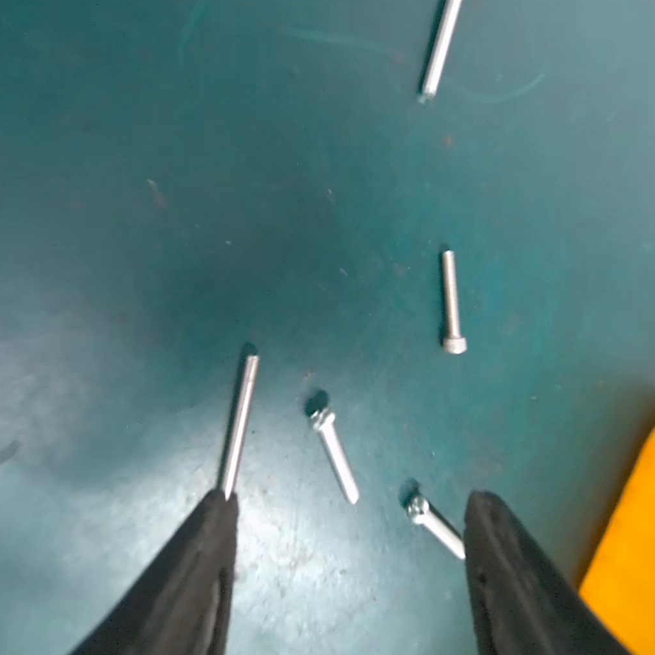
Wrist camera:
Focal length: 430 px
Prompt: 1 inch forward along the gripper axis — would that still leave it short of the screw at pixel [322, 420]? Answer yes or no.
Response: yes

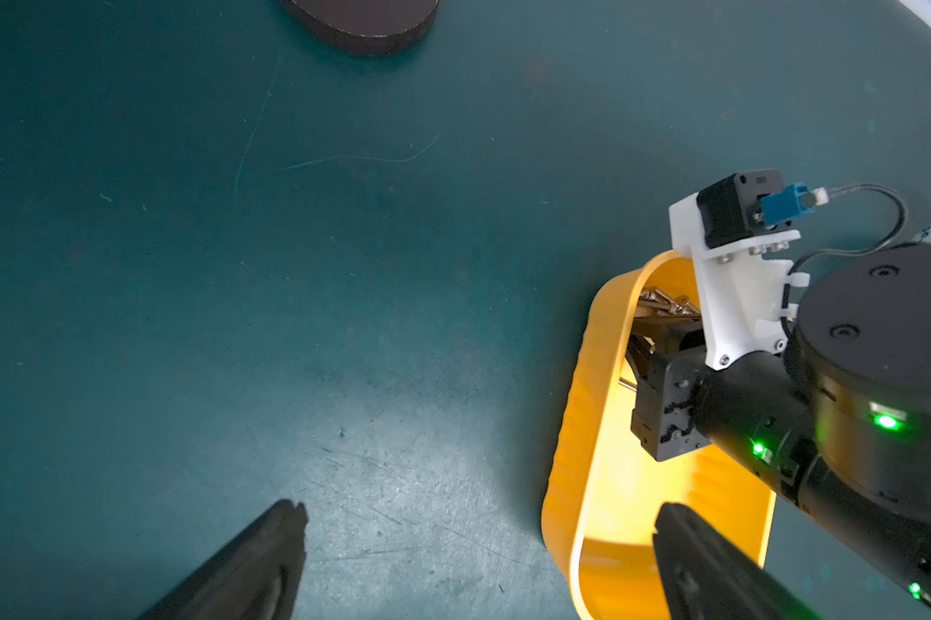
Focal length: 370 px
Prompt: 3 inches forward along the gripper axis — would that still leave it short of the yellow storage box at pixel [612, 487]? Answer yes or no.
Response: yes

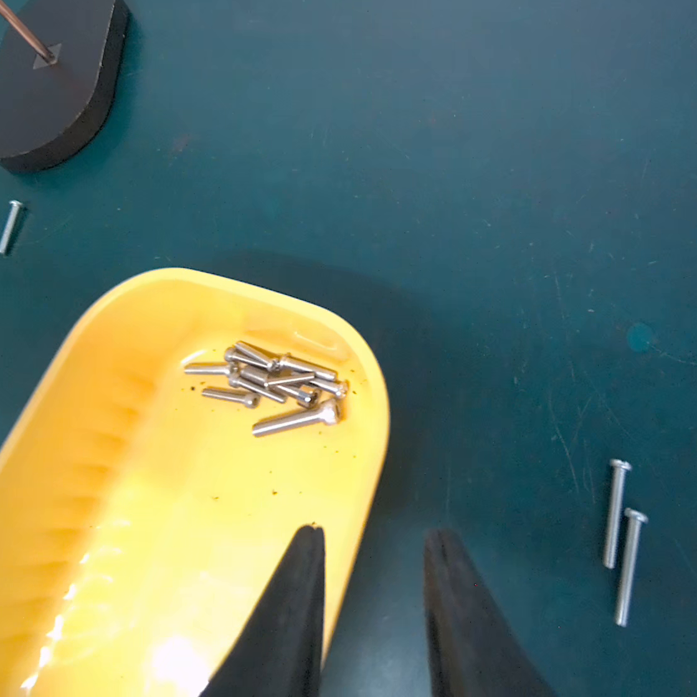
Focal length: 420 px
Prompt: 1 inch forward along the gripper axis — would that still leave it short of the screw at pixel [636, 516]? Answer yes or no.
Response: yes

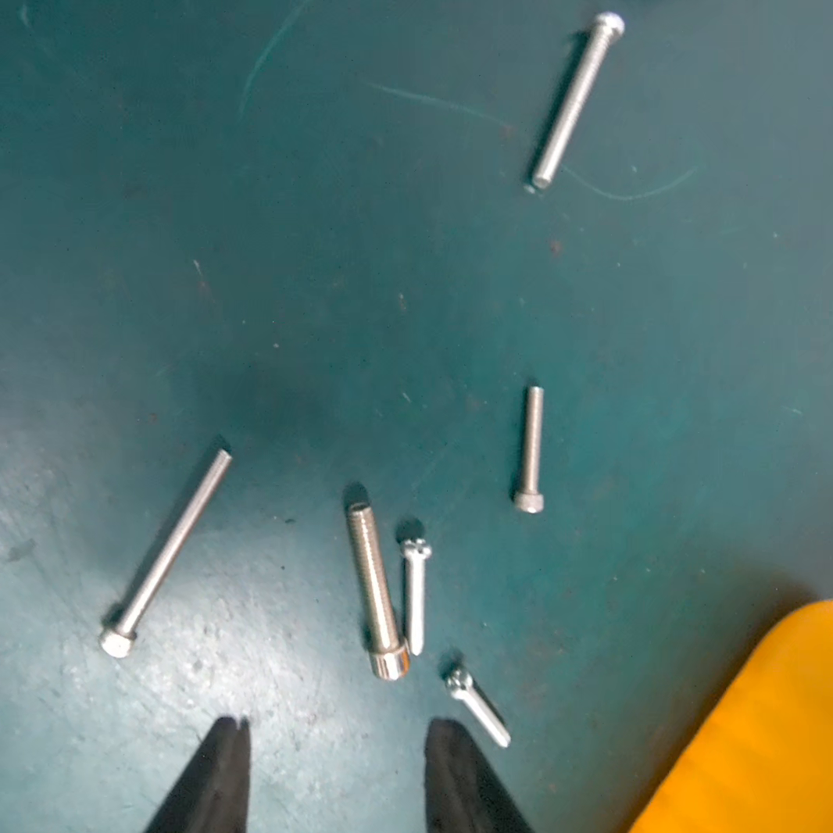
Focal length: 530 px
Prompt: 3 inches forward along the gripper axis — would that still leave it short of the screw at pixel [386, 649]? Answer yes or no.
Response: no

